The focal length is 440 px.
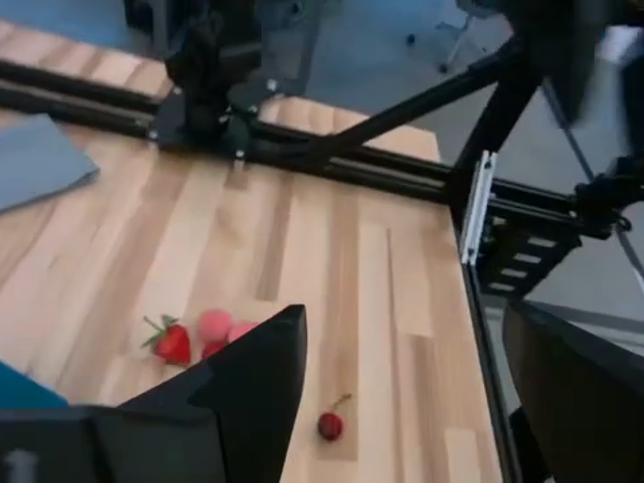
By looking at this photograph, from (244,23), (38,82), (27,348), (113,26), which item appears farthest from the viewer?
(113,26)

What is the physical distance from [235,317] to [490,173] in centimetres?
37.3

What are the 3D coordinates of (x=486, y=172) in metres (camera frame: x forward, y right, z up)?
(0.563, 0.220, 0.092)

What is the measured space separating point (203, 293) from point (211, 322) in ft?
0.176

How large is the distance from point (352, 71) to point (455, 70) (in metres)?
0.837

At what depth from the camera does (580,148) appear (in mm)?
2698

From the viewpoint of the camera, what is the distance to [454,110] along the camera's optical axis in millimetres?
2572

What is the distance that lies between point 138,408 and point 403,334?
43.5 centimetres

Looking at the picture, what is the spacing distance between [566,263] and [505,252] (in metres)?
1.486

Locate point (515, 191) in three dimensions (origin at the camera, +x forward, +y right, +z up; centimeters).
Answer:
(66.5, 30.8, 8.0)

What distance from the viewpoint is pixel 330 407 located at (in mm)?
404

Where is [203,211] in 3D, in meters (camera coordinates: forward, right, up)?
(0.528, -0.138, 0.035)

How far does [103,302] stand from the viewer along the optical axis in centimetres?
42.7

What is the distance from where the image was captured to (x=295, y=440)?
0.378m

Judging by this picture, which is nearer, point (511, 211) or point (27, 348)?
point (27, 348)

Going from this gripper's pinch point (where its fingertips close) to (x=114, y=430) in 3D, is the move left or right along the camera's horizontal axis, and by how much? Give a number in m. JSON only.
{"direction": "left", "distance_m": 0.039}

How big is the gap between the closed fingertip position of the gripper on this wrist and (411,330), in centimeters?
38.7

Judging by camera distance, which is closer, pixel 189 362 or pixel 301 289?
pixel 189 362

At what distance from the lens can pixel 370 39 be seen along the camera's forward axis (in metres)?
2.954

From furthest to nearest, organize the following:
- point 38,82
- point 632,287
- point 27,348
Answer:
point 632,287
point 38,82
point 27,348

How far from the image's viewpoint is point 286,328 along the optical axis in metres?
0.090

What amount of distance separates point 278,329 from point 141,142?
0.557 m

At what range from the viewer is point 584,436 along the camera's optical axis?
0.224 feet

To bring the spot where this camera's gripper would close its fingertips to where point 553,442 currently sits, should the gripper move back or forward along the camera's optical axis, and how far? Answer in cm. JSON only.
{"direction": "back", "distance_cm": 3.0}

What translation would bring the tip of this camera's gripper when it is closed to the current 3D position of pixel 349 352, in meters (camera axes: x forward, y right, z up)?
(0.337, 0.008, -0.094)

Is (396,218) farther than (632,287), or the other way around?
(632,287)

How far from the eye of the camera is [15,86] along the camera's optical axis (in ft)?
1.937
